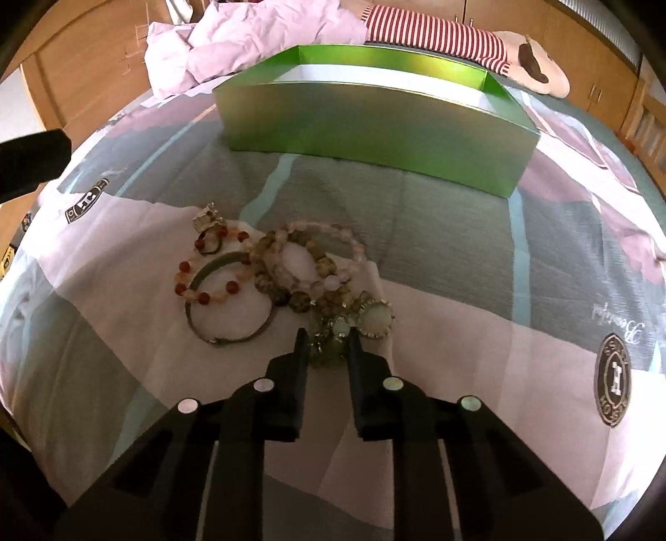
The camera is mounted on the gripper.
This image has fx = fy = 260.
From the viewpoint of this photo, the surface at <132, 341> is 12.8 cm away.
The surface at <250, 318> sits 13.7 cm from the camera.
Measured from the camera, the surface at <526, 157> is 13.8 cm away.
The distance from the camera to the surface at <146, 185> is 21.2 cm.
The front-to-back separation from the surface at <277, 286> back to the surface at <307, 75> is 15.4 cm.
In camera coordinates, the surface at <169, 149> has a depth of 24.8 cm.
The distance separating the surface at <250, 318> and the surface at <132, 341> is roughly 8.9 cm.
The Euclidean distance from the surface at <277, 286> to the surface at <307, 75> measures 33.7 cm.
